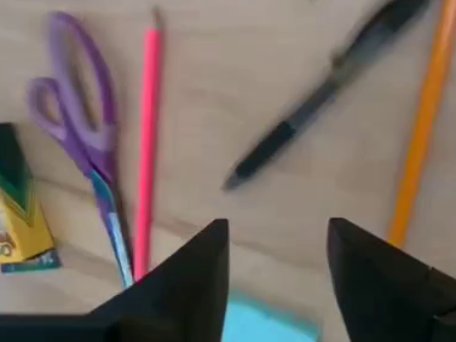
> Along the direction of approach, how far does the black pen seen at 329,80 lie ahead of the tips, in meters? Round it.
0.09 m.
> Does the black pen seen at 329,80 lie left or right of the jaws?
Right.
